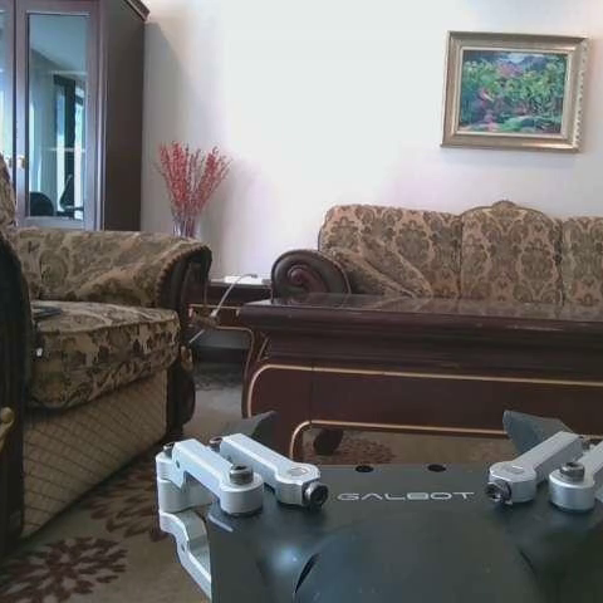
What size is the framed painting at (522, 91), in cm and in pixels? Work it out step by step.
Actual span ≈ 76.8 cm
Edge pixels: (446, 88), (582, 94)
Apparent span = sqrt((582 - 446)^2 + (94 - 88)^2) = 136 px
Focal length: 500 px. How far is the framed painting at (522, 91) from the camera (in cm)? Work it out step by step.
Depth = focal length * actual span / apparent span = 500 * 76.8 / 136 = 282.4 cm
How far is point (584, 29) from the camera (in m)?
2.79
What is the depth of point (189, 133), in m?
2.91
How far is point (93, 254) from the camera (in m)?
1.50
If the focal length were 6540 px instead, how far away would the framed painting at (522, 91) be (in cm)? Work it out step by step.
Depth = focal length * actual span / apparent span = 6540 * 76.8 / 136 = 3693.2 cm
